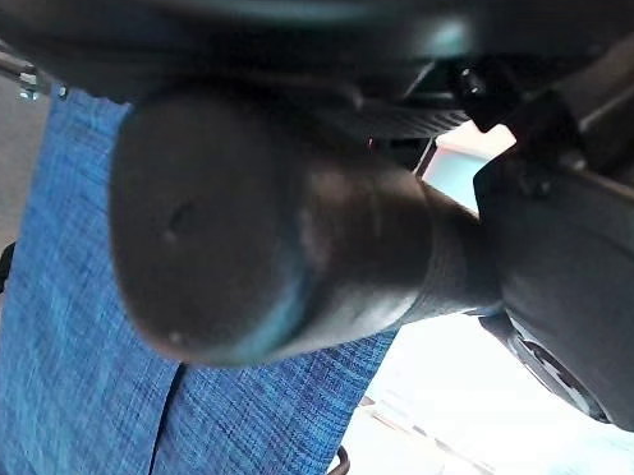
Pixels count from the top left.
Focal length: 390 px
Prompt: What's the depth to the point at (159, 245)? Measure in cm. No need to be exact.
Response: about 5 centimetres

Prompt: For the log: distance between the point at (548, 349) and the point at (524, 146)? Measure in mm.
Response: about 57 millimetres

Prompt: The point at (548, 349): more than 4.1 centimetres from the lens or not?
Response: yes

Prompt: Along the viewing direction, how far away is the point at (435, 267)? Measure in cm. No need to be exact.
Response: about 8 centimetres

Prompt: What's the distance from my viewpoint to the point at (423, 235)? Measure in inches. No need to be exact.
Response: about 3 inches

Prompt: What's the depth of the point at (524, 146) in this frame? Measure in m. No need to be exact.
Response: about 0.08 metres

